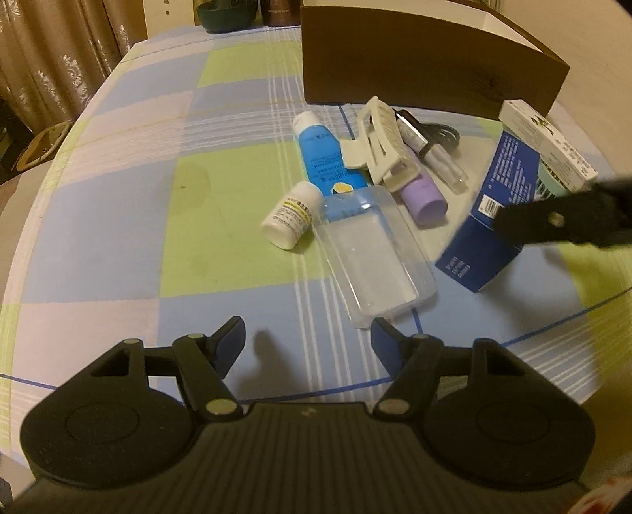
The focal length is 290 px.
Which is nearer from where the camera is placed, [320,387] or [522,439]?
[522,439]

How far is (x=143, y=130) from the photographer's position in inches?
11.67

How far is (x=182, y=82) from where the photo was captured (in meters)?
0.352

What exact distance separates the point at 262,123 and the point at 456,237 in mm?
225

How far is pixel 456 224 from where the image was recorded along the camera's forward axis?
0.738ft

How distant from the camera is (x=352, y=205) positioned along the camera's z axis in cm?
22.8

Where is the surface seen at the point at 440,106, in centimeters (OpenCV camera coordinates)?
(15.9, -17.6, 30.2)

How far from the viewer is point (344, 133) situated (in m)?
0.284

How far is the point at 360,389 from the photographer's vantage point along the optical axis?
0.166 m

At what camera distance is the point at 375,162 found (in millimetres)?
218

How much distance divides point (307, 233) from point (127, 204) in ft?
0.570

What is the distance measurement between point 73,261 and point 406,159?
11.69 inches

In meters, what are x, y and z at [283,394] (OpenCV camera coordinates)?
(-0.016, 0.087, 0.165)

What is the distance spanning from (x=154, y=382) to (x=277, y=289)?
0.349 feet

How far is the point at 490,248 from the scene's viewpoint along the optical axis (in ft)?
0.515

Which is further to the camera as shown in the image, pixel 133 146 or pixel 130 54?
pixel 130 54

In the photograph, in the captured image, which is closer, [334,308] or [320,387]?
[320,387]

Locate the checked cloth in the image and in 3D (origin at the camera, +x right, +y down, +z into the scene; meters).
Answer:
(119, 222), at (-0.174, -0.027, 0.229)
